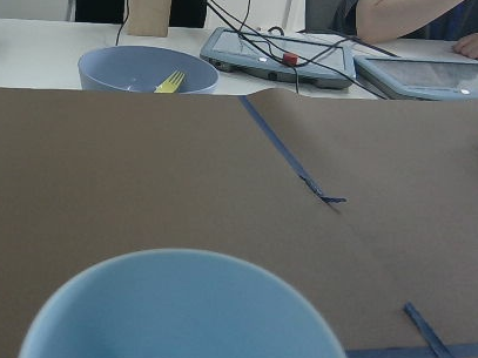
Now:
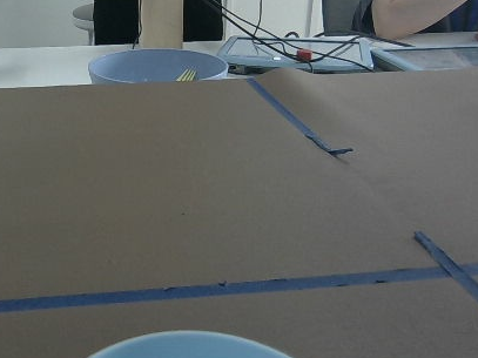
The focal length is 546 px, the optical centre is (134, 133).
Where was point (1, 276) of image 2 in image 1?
[3, 335]
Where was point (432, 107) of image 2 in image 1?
[419, 147]
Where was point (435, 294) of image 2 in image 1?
out of view
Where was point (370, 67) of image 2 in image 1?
[352, 77]
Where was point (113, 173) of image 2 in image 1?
[110, 208]
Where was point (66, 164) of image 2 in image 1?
[62, 194]
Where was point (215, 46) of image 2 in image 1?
[200, 36]
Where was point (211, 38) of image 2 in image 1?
[195, 24]
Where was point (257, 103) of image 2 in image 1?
[250, 128]
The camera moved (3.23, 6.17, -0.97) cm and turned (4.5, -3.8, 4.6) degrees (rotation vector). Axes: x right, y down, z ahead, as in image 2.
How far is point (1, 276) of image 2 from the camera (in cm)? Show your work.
Same point in image 1: (3, 335)
Lens distortion: small
Without the rotation = (3, 335) rotated by (-4.5, 3.8, -4.6) degrees = (56, 391)
Disparity in y = 391 − 276 = 115 px
Pixels from centre = 391 − 133 = 258 px
Depth = (focal length × move down − pixels from centre × move ahead) / disparity = (546 × 6.17 − 258 × (-0.97)) / 115 = (3368.82 − (-250.26)) / 115 = 3619.08 / 115 = 31.5 cm
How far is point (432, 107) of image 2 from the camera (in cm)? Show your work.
Same point in image 1: (419, 147)
Lens distortion: small
Without the rotation = (419, 147) rotated by (-4.5, 3.8, -4.6) degrees = (470, 166)
Disparity in y = 166 − 107 = 59 px
Pixels from centre = 166 − 133 = 33 px
Depth = (focal length × move down − pixels from centre × move ahead) / disparity = (546 × 6.17 − 33 × (-0.97)) / 59 = (3368.82 − (-32.01)) / 59 = 3400.83 / 59 = 57.6 cm
